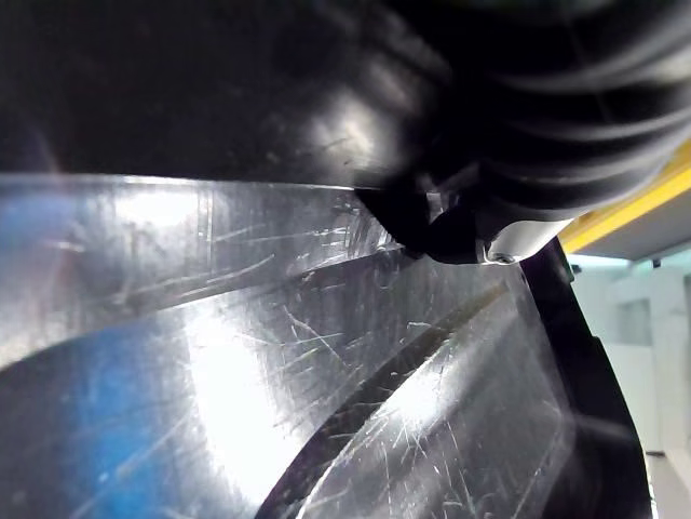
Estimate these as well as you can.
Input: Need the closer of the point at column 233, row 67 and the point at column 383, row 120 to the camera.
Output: the point at column 233, row 67
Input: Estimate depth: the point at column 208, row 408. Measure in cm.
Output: 6.4 centimetres
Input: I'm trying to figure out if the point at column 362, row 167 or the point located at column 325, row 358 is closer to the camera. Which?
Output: the point located at column 325, row 358
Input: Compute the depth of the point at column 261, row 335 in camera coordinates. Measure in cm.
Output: 7.4 centimetres
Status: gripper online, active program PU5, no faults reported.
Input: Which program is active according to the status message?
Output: PU5
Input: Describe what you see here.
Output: A close-up, tilted view shows shiny, scratched grey surfaces with bright reflections, a black ridged part at the top right, and a yellow strip and a pale, blurry room at the right edge.
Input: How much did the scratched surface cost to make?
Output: I can't tell its cost from the photo.
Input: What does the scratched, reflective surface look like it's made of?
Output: It looks like metal or a shiny, hard plastic.
